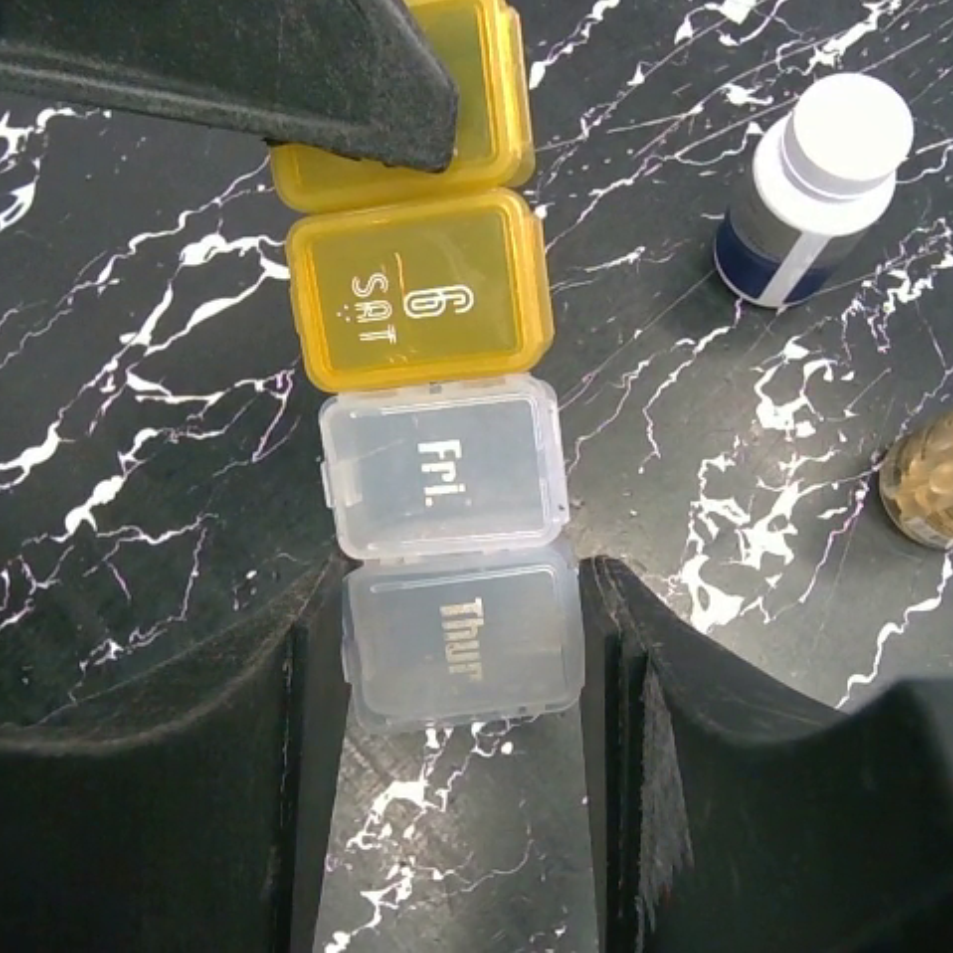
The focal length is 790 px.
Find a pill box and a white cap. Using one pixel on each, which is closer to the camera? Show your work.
Pill box: pixel (426, 291), depth ~ 12.6 cm
White cap: pixel (846, 136), depth ~ 25.0 cm
Compare the depths: 12.6 < 25.0
Closer: pill box
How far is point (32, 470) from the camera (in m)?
0.32
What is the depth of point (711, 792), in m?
0.06
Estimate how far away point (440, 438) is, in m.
0.13
